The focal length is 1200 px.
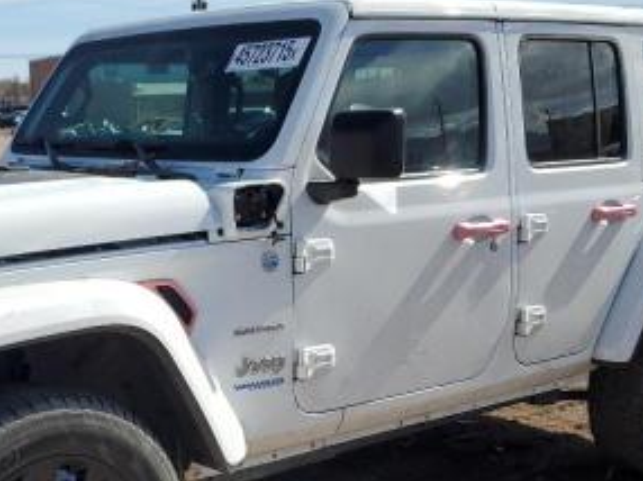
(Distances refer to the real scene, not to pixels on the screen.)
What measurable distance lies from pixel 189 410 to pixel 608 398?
2.45 m

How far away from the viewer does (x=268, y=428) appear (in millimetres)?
3868

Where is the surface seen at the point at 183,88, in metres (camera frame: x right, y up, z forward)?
(-0.49, 0.54, 4.31)

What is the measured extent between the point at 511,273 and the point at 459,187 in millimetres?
440

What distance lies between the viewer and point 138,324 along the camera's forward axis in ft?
10.8

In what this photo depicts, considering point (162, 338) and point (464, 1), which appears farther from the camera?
point (464, 1)

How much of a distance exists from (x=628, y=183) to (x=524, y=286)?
0.78 m

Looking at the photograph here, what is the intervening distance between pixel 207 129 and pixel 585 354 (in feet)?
6.44

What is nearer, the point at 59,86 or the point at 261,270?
the point at 261,270

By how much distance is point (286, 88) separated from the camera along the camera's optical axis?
4015 mm

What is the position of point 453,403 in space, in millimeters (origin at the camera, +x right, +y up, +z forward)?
(491, -615, 4584)

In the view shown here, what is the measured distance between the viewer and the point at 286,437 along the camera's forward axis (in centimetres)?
395

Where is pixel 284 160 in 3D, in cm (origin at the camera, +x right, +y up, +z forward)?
(-12, 25, 386)

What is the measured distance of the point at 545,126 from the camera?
4841 millimetres

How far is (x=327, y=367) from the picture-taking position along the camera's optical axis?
4.00m

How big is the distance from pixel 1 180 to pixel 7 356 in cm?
63

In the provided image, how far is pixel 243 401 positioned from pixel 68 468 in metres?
0.71

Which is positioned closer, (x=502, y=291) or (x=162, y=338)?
(x=162, y=338)

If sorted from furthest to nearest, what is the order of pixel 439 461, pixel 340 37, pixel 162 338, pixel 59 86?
pixel 439 461, pixel 59 86, pixel 340 37, pixel 162 338

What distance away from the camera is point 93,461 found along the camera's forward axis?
10.6ft

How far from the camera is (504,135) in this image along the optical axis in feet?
15.2

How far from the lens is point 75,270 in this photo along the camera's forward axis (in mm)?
3330

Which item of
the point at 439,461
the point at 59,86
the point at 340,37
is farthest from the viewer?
the point at 439,461
